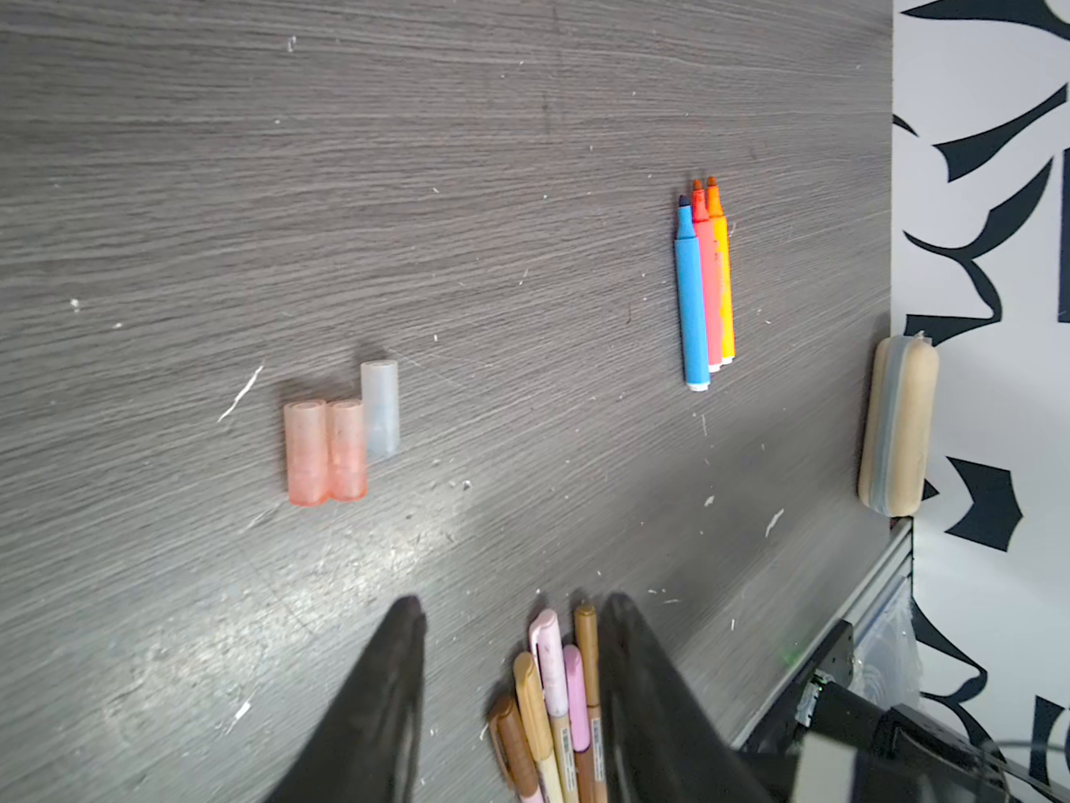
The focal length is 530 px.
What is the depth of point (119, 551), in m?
0.179
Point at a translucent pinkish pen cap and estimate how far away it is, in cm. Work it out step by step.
Location: (308, 458)
Endpoints: (304, 400), (309, 506)
Apparent size = √((309 − 304)² + (506 − 400)²) = 106 px
Physical size ≈ 3.9 cm
Distance from the camera = focal length × physical size / apparent size = 530 × 3.9 / 106 = 19.5 cm
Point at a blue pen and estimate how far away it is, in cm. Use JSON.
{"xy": [686, 244], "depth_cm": 34.6}
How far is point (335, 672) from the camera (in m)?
0.229
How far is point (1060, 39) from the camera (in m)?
0.514
